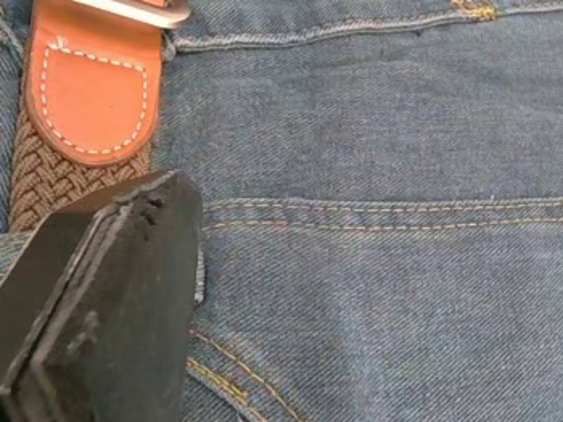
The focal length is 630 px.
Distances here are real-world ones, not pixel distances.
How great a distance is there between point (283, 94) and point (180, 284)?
9.9 cm

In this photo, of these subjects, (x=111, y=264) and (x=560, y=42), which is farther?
(x=560, y=42)

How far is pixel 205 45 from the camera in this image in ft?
0.56

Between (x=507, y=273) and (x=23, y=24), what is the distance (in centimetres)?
14.7

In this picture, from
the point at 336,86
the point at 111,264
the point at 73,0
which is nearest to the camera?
the point at 111,264

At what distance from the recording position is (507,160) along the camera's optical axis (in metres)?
0.20

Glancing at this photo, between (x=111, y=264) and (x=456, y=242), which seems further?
(x=456, y=242)

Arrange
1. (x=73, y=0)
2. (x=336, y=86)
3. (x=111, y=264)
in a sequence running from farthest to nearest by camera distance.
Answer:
(x=336, y=86) > (x=73, y=0) > (x=111, y=264)

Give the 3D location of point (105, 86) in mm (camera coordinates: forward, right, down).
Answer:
(140, -38, -27)

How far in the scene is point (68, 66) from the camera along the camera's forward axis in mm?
136

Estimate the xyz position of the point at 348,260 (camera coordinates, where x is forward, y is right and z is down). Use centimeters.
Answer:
(17.0, 1.8, 1.3)

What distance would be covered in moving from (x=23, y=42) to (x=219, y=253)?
0.217 feet

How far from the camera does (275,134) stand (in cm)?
17.6

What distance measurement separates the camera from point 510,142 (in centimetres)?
20.8

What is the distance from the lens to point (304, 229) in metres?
0.17

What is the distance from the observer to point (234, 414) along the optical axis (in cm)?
14.7

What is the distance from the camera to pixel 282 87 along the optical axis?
182 mm

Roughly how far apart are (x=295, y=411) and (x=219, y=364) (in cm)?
2.0

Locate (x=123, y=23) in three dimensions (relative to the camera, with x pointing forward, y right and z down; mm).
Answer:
(147, -36, -43)

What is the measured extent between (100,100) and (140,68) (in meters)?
0.01

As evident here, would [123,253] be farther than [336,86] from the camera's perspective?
No

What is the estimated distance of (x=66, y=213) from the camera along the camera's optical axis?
7.9cm
